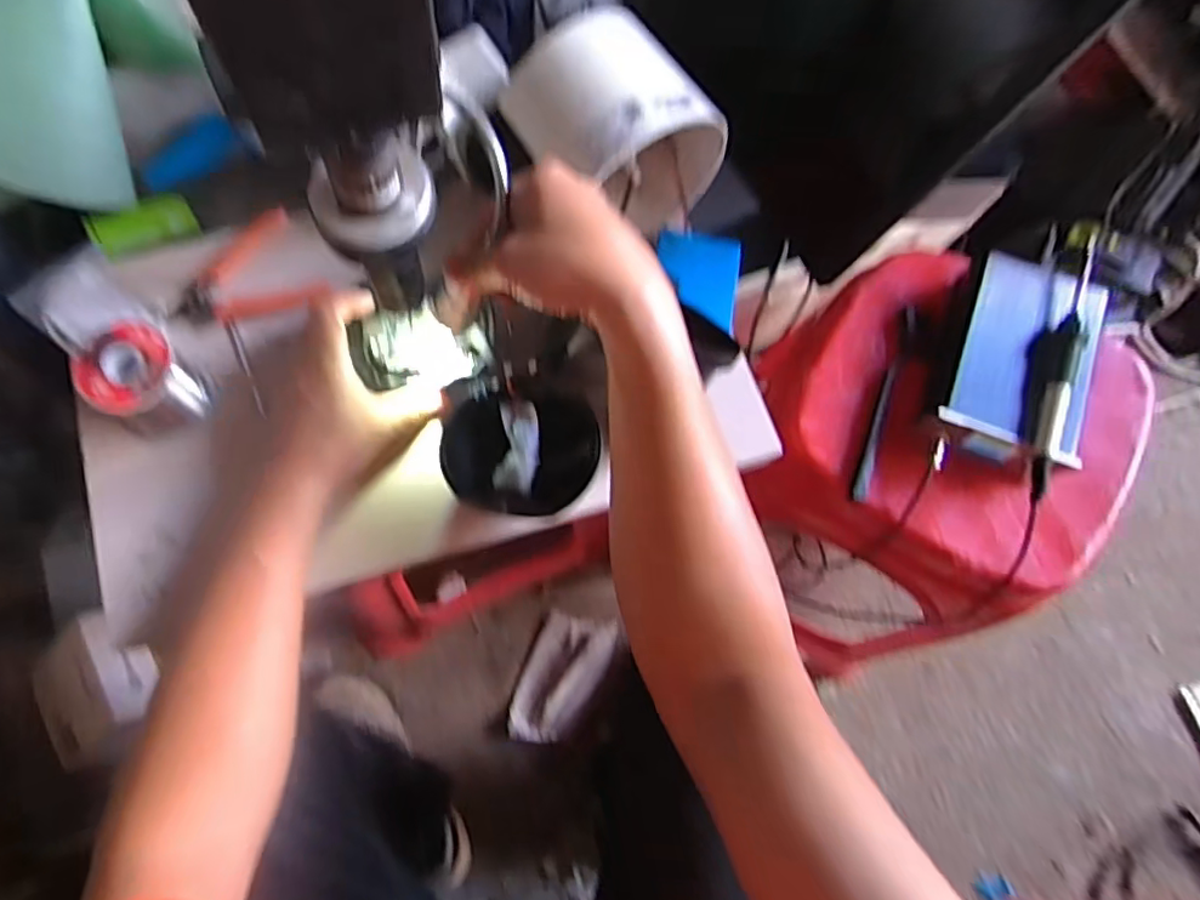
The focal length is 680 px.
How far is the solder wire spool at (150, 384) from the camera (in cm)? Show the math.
Edge pixels: (111, 324), (194, 423)
True size across the line of sight ≈ 9.1 cm
Size in pixels = √((194 - 111)² + (423 - 324)²) = 129 px
Distance = focal length × true size / size in pixels = 680 × 9.1 / 129 = 48.0 cm
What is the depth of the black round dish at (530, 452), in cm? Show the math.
Edge pixels: (438, 452), (603, 452)
True size across the line of sight ≈ 11.2 cm
Size in pixels = 603 - 438 = 165 px
Distance = focal length × true size / size in pixels = 680 × 11.2 / 165 = 46.2 cm
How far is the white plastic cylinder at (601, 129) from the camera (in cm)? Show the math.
Edge pixels: (537, 40), (698, 201)
True size across the line of sight ≈ 16.6 cm
Size in pixels = √((698 - 537)² + (201 - 40)²) = 228 px
Distance = focal length × true size / size in pixels = 680 × 16.6 / 228 = 49.5 cm
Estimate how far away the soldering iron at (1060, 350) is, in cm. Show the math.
Edge pixels: (1097, 232), (1031, 492)
True size across the line of sight ≈ 20.3 cm
Size in pixels = √((1097 - 1031)² + (492 - 232)²) = 268 px
Distance = focal length × true size / size in pixels = 680 × 20.3 / 268 = 51.5 cm
